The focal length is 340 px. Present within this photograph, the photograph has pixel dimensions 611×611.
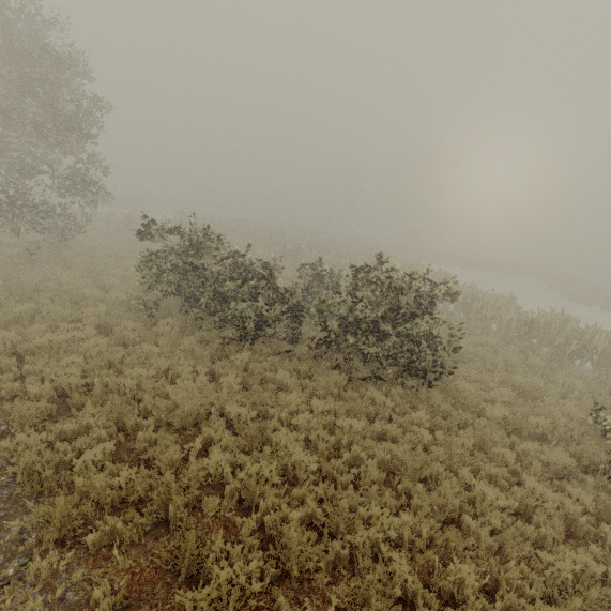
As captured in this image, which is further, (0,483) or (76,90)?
(76,90)

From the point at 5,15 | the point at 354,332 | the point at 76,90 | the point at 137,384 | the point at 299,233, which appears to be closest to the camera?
the point at 137,384

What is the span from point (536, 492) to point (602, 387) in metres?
7.91

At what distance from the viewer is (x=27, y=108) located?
14.5 meters

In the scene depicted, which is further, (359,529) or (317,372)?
(317,372)

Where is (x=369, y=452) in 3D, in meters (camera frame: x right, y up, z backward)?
(1.28, -2.92, -6.68)

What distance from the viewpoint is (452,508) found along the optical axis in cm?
542

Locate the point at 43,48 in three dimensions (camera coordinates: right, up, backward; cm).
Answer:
(-1001, 982, -1388)

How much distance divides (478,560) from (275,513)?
3.12m

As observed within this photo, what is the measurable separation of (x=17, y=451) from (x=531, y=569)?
843cm

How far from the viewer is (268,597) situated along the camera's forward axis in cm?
417

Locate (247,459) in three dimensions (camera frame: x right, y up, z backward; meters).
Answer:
(-0.97, -2.62, -5.78)

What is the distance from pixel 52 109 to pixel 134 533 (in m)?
18.1

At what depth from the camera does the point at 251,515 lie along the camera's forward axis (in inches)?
189

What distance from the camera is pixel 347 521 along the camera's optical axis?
5.00m

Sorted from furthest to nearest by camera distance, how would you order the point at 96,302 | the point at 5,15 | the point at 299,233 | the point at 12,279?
the point at 299,233 > the point at 5,15 > the point at 12,279 > the point at 96,302

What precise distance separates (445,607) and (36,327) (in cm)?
1065

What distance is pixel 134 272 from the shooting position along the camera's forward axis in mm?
15977

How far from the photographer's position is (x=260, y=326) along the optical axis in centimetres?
1022

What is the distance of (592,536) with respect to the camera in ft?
18.4

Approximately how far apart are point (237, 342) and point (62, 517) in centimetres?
573

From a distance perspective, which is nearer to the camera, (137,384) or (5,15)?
(137,384)

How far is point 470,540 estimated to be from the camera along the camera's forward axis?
5.16 meters
